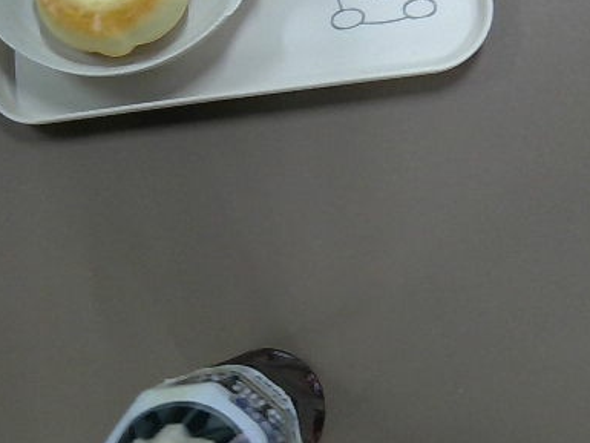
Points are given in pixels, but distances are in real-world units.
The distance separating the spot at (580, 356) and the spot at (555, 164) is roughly 4 inches.
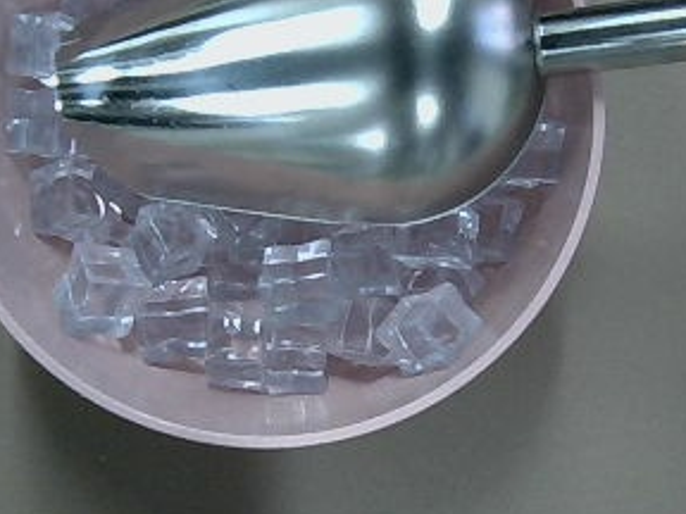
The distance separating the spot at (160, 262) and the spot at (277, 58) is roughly 3 inches.
